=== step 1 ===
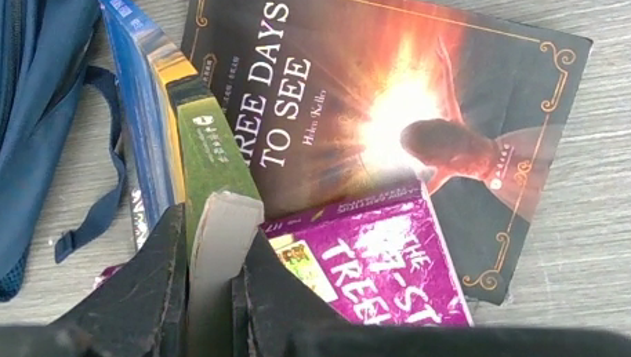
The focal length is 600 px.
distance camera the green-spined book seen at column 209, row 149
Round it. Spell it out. twelve centimetres
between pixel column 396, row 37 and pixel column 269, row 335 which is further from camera pixel column 396, row 37
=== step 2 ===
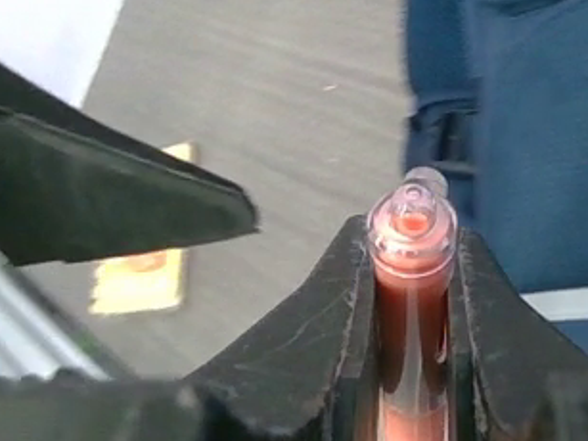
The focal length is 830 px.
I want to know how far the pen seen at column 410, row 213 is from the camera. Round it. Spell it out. twelve centimetres
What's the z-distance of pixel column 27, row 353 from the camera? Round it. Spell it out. sixty-six centimetres
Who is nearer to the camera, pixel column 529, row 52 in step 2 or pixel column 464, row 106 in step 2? pixel column 529, row 52 in step 2
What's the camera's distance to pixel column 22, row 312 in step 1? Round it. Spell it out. forty centimetres
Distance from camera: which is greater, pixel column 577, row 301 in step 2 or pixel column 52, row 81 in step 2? pixel column 52, row 81 in step 2
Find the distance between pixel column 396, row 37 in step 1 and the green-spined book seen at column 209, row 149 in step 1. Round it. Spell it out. twenty-three centimetres
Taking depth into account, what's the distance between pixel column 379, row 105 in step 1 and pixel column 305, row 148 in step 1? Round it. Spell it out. five centimetres
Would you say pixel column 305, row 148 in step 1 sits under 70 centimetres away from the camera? yes
